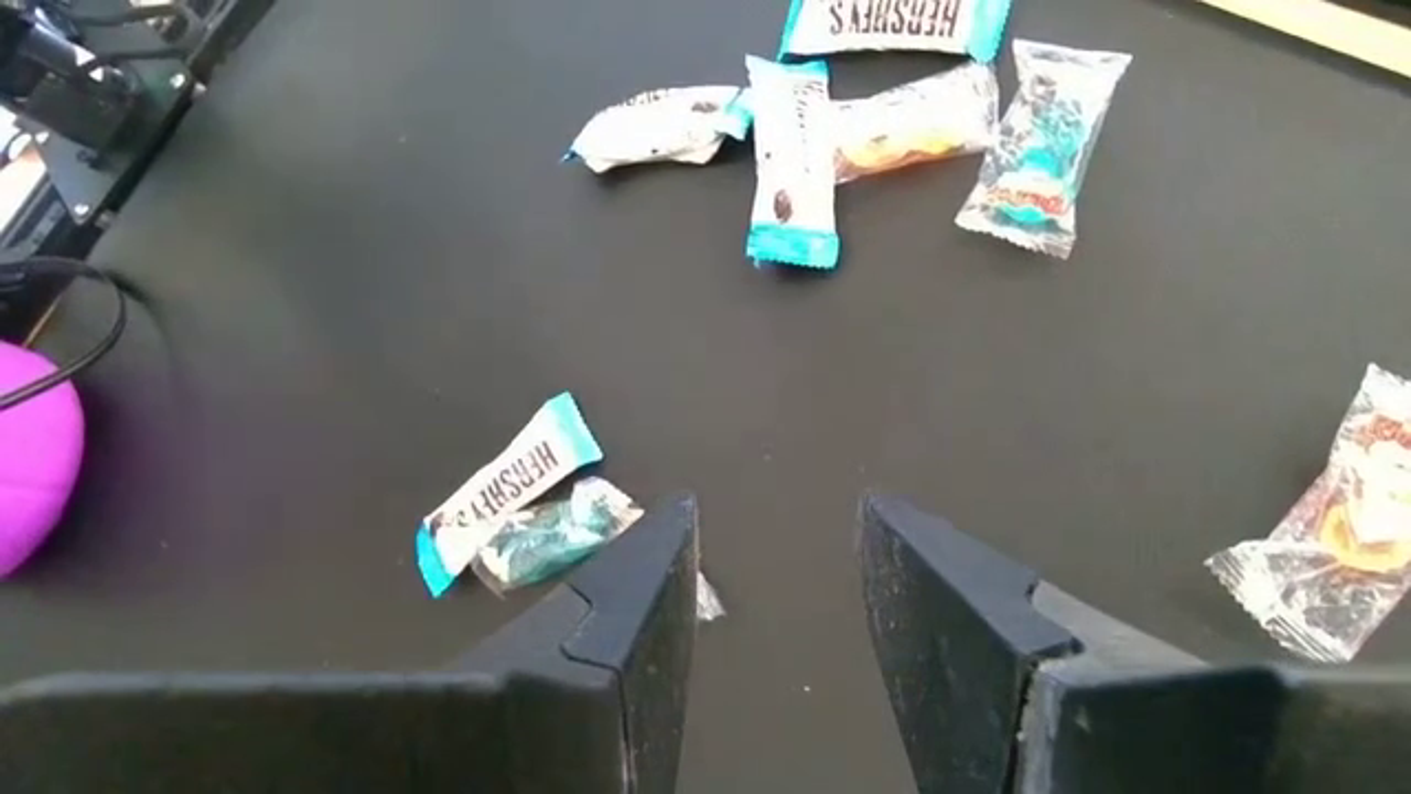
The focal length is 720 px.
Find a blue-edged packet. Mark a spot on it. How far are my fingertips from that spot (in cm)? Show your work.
Where the fingertips would meet: pixel (788, 519), depth ≈ 10.9 cm
Blue-edged packet: pixel (552, 451), depth ≈ 29.1 cm
Forward = object depth − fingertip depth = 29.1 − 10.9 = 18.2 cm
Right of the fingertips ≈ -7.9 cm
Down from the fingertips ≈ 0.3 cm
Total distance = √(forward² + right² + down²) = √(18.2² + (-7.9)² + 0.3²) = 19.8 cm
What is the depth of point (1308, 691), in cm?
3.5
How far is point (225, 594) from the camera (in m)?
0.355
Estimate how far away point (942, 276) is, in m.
0.256
